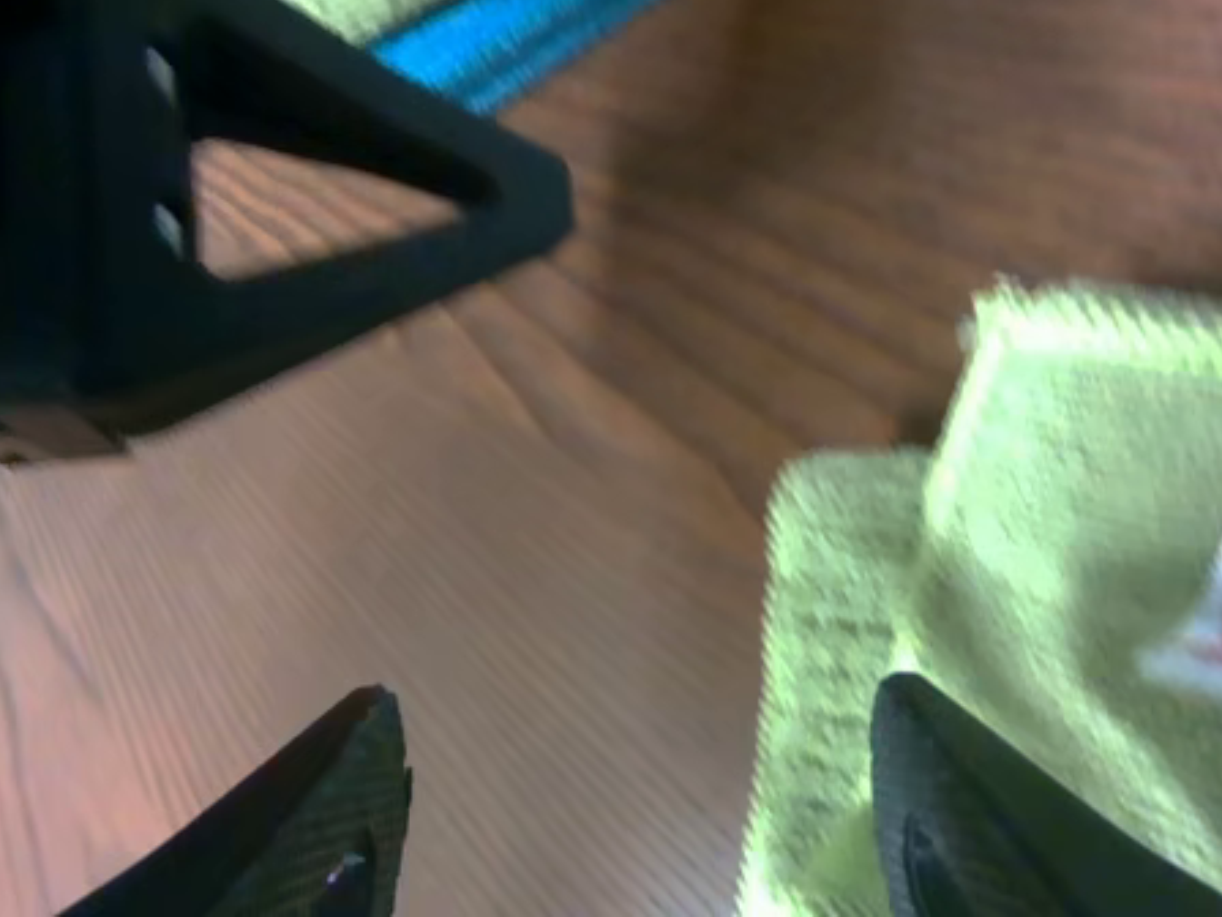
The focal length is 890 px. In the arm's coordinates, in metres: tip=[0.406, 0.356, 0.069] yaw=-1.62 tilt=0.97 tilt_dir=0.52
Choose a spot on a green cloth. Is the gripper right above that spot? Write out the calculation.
Green cloth: pixel (1127, 383)
Spot straight below the gripper: (809, 746)
Error right in the image ~ 0.050 m
Error up in the image ~ 0.041 m
Image right, in the arm's axes = (cos(yaw), sin(yaw)) = (cos(-1.62), sin(-1.62)) = (-0.049, -0.999)
Image up, in the arm's axes = (-sin(yaw), cos(yaw)) = (0.999, -0.049)
Move = error right * image right + error up * image up = 0.050 * (-0.049, -0.999) + 0.041 * (0.999, -0.049) = (0.039, -0.052) m
Target = tip + move = (0.406, 0.356) + (0.039, -0.052) = (0.445, 0.304) m
Length of the move = sqrt(0.039**2 + (-0.052)**2) = 0.065 m
Lined up (within 0.02 m)? 0.065 >= 0.02, so no
